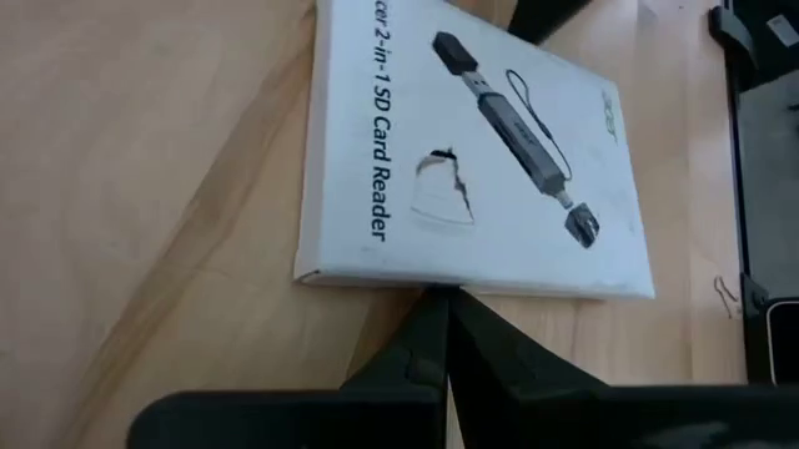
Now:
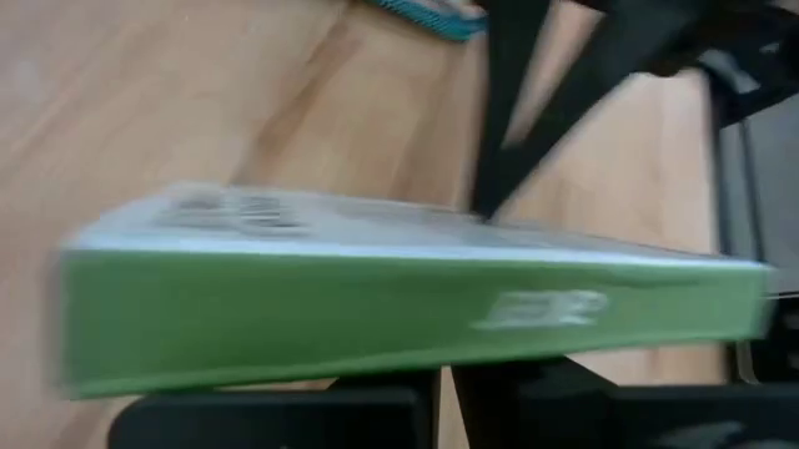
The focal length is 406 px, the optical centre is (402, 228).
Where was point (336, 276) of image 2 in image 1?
out of view
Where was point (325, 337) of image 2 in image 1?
out of view
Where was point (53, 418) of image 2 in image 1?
out of view
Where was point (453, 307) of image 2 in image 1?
moved
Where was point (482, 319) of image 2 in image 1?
moved
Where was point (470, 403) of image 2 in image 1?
on the gripper
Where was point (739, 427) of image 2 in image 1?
on the gripper
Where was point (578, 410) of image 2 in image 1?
on the gripper
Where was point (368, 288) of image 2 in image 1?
out of view
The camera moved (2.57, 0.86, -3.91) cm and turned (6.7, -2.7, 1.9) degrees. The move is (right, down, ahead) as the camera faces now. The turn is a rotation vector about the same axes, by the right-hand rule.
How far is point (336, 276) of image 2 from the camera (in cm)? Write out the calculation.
In image 1: out of view, so can't triangulate
Depth ≈ 5.1 cm
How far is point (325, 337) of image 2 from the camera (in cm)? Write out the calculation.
In image 1: out of view, so can't triangulate
Depth ≈ 5.2 cm
